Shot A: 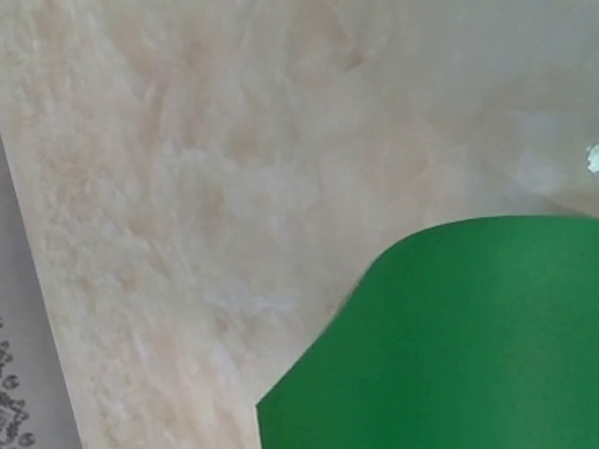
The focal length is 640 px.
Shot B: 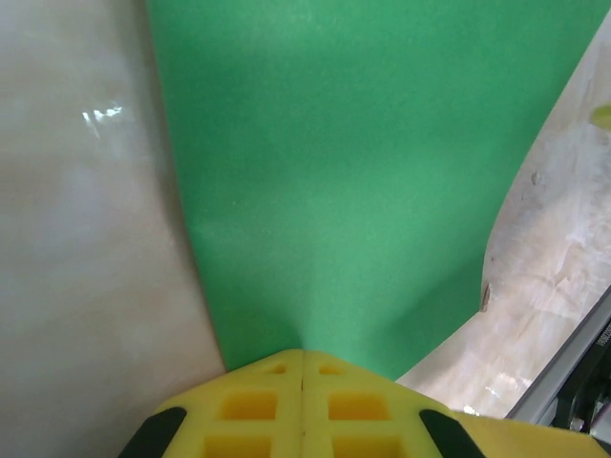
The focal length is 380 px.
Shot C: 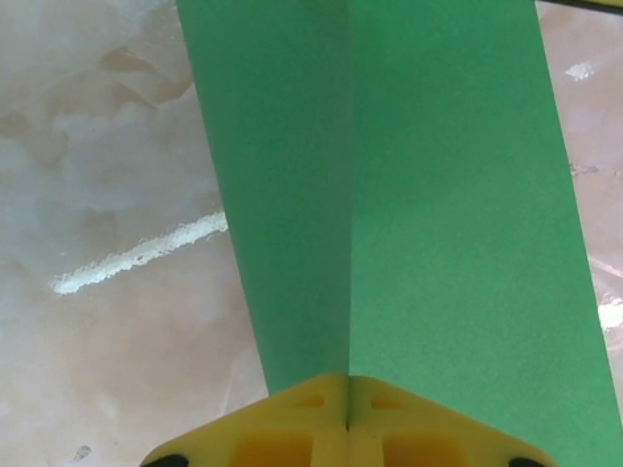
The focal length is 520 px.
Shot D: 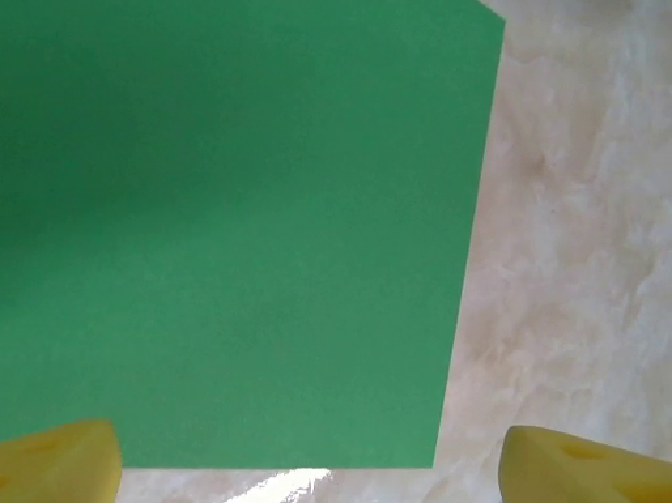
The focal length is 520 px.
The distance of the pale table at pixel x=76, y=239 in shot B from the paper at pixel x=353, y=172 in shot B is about 6 centimeters.
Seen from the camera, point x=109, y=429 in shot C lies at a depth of 17 centimeters.
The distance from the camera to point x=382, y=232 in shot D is 19 centimeters.
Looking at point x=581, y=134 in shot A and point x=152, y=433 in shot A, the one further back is point x=152, y=433 in shot A.
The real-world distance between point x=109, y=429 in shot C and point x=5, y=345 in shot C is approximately 4 centimeters.
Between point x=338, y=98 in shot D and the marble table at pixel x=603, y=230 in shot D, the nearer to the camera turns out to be point x=338, y=98 in shot D.
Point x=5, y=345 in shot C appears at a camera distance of 16 centimeters.
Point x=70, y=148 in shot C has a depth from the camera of 16 centimeters.
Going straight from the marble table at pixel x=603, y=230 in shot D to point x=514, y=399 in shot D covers 11 centimeters.
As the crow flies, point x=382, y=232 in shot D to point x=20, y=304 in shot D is 12 centimeters.
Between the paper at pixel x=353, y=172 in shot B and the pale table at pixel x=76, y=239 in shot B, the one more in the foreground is the pale table.
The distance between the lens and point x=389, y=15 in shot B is 8 centimeters.
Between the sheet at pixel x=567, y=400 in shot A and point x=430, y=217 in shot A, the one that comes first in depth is the sheet at pixel x=567, y=400 in shot A.
